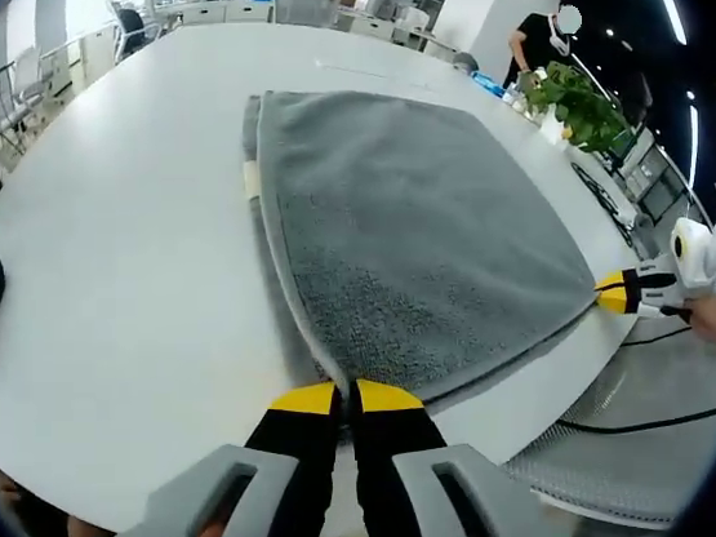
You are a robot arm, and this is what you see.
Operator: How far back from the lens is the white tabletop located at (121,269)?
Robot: 0.12 metres
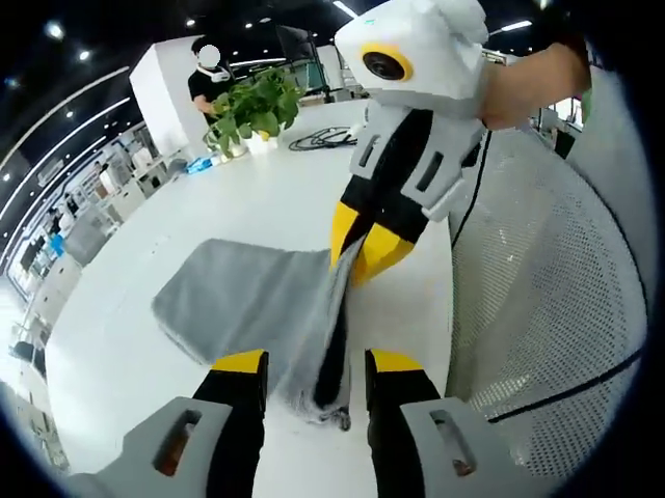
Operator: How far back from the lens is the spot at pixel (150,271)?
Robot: 0.37 metres
